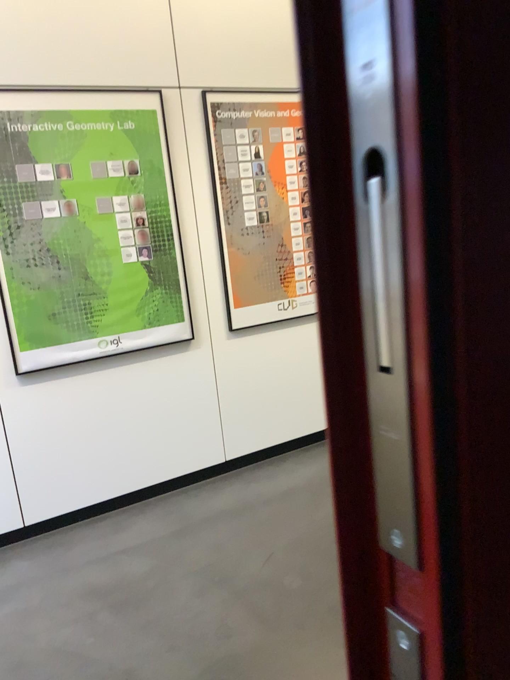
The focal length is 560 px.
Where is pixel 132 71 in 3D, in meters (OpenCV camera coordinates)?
(-0.60, -1.29, 2.79)

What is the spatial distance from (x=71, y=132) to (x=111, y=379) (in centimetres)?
123

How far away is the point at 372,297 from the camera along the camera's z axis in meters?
0.27

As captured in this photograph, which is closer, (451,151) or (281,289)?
(451,151)

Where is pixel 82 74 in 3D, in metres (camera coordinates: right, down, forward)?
(-0.81, -1.23, 2.68)

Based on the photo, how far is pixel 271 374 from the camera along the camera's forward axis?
3.43 metres

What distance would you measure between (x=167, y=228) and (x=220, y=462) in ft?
4.54

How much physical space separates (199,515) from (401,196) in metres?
2.80

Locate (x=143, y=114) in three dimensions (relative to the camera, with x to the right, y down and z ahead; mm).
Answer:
(-554, -1096, 2834)

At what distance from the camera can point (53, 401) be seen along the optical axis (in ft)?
9.18

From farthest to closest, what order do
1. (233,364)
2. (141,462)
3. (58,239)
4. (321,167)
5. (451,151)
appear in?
(233,364) > (141,462) > (58,239) > (321,167) > (451,151)

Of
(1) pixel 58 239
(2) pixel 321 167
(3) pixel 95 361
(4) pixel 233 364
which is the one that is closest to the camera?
(2) pixel 321 167

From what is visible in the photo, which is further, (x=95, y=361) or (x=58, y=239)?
(x=95, y=361)

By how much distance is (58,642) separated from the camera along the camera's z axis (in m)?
2.05

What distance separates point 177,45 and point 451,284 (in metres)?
3.02

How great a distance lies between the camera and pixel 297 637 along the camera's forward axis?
76.8 inches

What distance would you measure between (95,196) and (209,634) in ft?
6.54

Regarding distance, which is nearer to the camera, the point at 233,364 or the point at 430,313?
the point at 430,313

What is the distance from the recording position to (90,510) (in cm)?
298

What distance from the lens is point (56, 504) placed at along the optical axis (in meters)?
2.88

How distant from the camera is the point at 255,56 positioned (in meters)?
3.08

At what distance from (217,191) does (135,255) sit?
59 centimetres

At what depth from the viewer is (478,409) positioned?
0.26m
